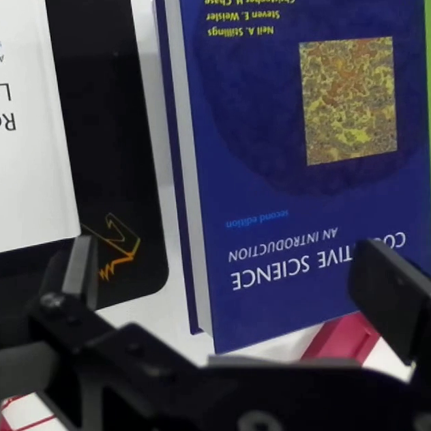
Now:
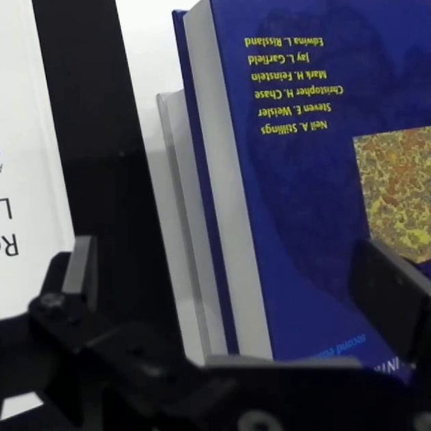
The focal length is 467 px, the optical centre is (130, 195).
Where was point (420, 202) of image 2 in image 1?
[362, 106]
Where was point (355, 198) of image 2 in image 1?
[294, 97]
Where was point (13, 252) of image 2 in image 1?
[11, 127]
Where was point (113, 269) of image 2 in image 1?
[102, 154]
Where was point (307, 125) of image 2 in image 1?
[254, 30]
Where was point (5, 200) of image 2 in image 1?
[5, 85]
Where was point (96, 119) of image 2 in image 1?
[93, 21]
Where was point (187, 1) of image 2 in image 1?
out of view
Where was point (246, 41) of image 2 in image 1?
out of view
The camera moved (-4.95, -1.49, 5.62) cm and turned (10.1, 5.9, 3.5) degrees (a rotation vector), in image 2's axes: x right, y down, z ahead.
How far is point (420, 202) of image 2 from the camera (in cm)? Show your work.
Match in image 1: (362, 106)
Lens distortion: small
Corrected for the turn = (362, 106) rotated by (-10.1, -5.9, -3.5) degrees = (298, 180)
Disparity in x = 298 - 420 = -122 px
Pixels from centre = 298 - 130 = 168 px
Depth = (focal length * move right - pixels from centre * move ahead) / disparity = (467 * (-4.95) - 168 * 5.62) / (-122) = (-2311.65 - 944.16) / (-122) = -3255.81 / (-122) = 26.7 cm
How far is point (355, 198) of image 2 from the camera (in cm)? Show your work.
Match in image 1: (294, 97)
Lens distortion: small
Corrected for the turn = (294, 97) rotated by (-10.1, -5.9, -3.5) degrees = (235, 174)
Disparity in x = 235 - 355 = -120 px
Pixels from centre = 235 - 130 = 105 px
Depth = (focal length * move right - pixels from centre * move ahead) / disparity = (467 * (-4.95) - 105 * 5.62) / (-120) = (-2311.65 - 590.1) / (-120) = -2901.75 / (-120) = 24.2 cm
